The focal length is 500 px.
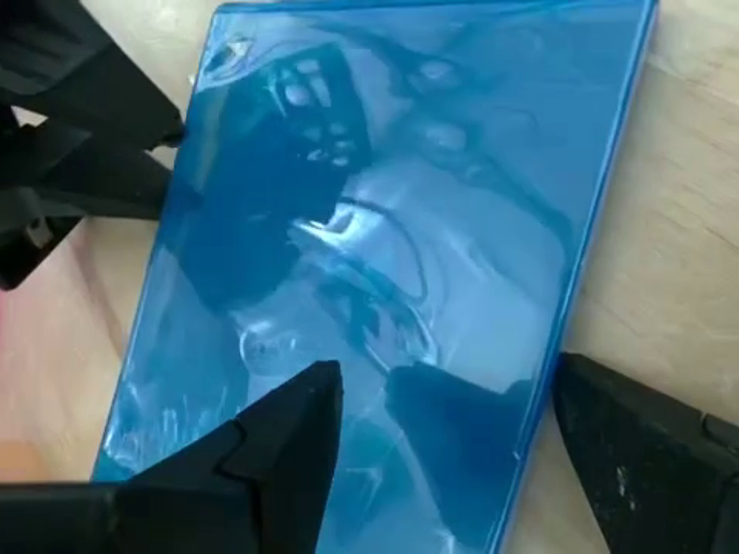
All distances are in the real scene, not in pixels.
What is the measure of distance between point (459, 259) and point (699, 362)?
0.171ft

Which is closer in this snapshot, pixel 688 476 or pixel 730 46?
pixel 688 476

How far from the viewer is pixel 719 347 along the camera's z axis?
0.082 metres

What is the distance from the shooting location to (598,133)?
0.323 ft

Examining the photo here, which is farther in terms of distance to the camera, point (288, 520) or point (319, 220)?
point (319, 220)

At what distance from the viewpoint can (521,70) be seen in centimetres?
11.1

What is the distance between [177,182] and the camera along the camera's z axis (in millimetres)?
181

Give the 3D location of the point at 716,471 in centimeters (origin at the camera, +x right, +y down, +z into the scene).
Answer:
(4.3, 2.4, 5.8)

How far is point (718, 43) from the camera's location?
0.286 feet

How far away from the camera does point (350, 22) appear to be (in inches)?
5.58

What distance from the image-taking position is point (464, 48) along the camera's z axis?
121mm

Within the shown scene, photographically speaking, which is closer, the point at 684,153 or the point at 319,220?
the point at 684,153

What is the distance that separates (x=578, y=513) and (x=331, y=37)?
137 mm

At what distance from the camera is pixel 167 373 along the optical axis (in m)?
0.172

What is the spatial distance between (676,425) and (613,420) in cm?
1.3

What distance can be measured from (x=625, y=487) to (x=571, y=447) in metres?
0.020

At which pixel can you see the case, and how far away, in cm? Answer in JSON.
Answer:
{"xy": [396, 231], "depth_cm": 12.6}

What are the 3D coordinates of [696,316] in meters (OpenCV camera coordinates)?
(0.058, 0.007, 0.084)
